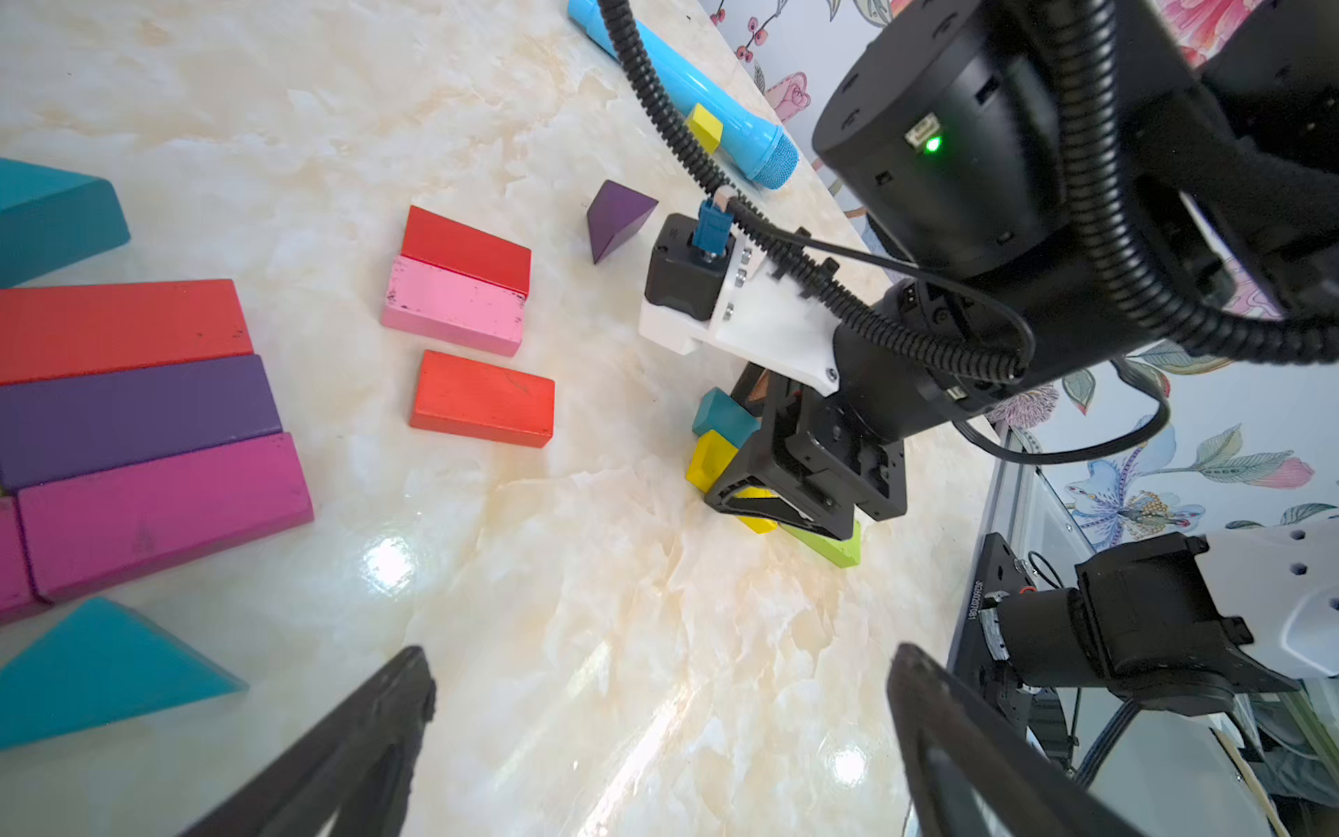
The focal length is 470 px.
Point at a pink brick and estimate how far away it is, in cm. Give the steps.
Position in the image: (448, 306)
Edge pixels: (447, 341), (464, 275)
Span in pixels = √((464 − 447)² + (341 − 275)²) = 68 px
Actual span ≈ 3.1 cm
Distance = focal length × actual span / span in pixels = 470 × 3.1 / 68 = 21.4 cm
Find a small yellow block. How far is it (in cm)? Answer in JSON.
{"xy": [713, 455], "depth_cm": 27.1}
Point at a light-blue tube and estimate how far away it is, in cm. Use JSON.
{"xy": [755, 141], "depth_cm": 42.4}
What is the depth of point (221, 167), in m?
0.200
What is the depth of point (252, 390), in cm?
16.4
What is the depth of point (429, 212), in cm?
23.2
